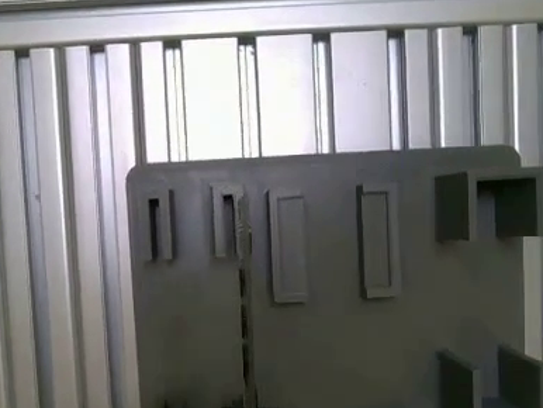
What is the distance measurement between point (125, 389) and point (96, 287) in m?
0.058

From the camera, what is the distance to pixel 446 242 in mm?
302

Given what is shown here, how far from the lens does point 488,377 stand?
30.3 cm

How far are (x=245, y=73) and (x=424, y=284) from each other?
0.482 ft

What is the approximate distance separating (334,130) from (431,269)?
90 millimetres

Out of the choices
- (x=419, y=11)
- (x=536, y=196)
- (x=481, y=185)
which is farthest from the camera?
(x=419, y=11)

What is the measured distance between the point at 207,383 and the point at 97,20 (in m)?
0.201

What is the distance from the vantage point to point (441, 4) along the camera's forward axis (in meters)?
0.315

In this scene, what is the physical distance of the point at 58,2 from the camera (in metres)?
0.292

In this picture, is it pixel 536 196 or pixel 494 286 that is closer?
pixel 536 196

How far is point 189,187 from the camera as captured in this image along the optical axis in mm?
289

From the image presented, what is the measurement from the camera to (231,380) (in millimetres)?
286

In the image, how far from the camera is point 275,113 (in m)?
0.302

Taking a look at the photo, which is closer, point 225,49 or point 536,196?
point 536,196

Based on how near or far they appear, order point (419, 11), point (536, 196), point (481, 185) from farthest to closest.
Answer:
point (419, 11), point (481, 185), point (536, 196)

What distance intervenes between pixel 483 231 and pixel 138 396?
20.3 cm

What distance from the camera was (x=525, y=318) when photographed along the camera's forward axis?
0.312m

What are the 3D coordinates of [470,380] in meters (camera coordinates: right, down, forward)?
(0.093, 0.083, 0.264)

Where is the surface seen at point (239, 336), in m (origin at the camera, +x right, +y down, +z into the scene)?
(-0.017, 0.070, 0.287)

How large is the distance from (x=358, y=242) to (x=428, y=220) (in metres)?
0.039

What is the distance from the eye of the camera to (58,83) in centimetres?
29.0

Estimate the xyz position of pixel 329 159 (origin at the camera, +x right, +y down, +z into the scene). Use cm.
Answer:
(3.0, -2.3, 29.8)
